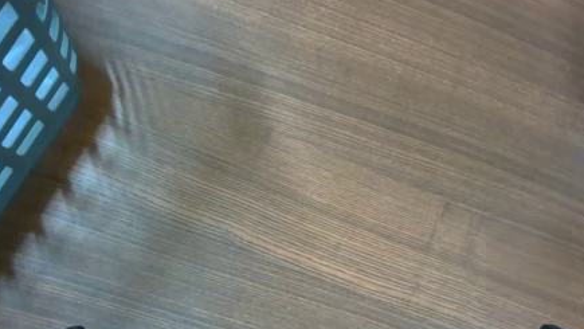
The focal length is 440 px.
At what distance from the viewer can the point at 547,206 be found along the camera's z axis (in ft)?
1.263

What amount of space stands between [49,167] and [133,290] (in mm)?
117

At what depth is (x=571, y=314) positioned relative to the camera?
36.2 centimetres

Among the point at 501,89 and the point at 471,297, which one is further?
the point at 501,89

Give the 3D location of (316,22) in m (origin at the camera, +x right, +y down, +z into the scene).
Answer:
(0.022, -0.128, 0.405)

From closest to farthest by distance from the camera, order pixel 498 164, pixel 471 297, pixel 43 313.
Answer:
pixel 43 313, pixel 471 297, pixel 498 164

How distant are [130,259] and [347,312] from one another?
17.4 centimetres

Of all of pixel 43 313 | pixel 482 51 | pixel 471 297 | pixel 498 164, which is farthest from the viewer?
pixel 482 51

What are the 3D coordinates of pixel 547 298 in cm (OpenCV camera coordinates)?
(22.5, 11.8, 36.3)

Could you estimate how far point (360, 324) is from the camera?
342 mm

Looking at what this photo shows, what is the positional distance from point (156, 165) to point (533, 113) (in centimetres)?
34.6

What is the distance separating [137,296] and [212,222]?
79mm

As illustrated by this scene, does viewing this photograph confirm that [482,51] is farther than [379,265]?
Yes

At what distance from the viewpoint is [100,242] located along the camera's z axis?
0.337 metres

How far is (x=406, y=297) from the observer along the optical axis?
351 mm

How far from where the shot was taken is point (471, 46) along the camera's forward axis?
0.417m

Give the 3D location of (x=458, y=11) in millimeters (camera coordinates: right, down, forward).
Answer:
(162, -148, 425)

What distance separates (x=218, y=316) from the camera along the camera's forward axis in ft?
1.091

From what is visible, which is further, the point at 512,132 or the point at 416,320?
the point at 512,132

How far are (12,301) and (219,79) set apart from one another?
231 mm

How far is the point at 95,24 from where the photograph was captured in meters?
0.381

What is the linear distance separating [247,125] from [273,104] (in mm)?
29

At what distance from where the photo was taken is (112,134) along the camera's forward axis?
35.9 cm
